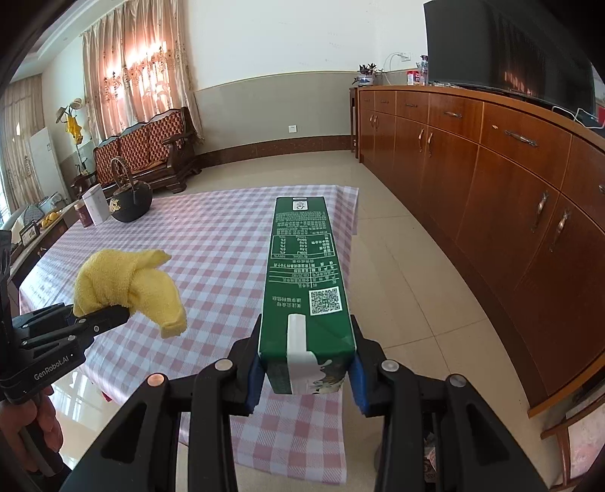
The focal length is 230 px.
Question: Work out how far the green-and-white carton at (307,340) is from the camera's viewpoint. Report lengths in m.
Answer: 0.086 m.

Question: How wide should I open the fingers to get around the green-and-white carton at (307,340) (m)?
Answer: 0.036 m.

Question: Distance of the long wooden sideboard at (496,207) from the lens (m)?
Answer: 0.583 m.

